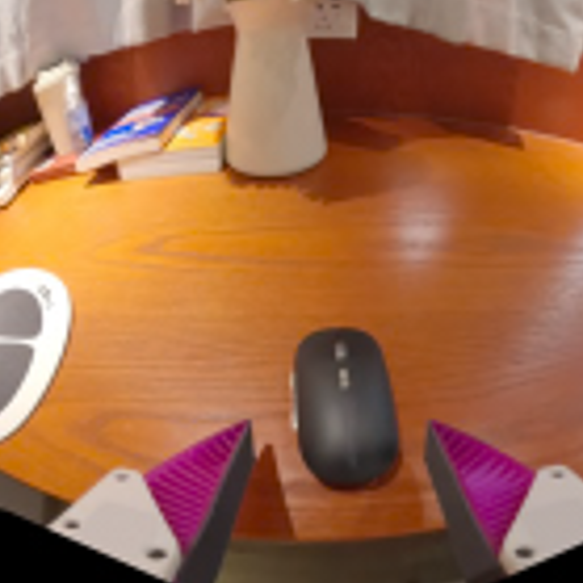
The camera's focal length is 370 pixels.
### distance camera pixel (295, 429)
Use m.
Approximately 0.208 m.

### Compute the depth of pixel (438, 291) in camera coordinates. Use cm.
Around 29.0 cm.

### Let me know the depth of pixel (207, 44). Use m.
I'd estimate 0.499 m.

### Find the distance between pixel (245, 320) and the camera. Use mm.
Depth: 283 mm.

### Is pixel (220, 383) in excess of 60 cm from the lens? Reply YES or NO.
NO

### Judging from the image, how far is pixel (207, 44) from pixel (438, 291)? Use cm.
Best guess: 53.5 cm.

